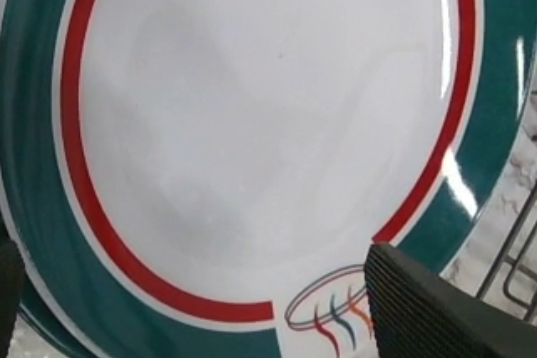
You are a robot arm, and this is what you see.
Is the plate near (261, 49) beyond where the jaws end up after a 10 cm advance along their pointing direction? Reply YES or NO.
NO.
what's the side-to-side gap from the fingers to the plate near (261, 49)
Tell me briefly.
Looks like 1.9 cm to the right.
